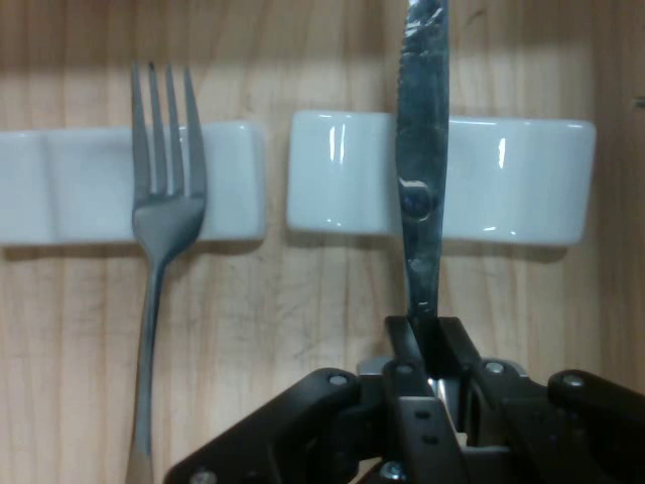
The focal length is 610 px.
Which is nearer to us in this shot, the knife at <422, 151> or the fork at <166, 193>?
knife
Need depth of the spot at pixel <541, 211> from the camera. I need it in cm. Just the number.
22.6
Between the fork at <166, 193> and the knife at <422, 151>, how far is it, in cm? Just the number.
10.1
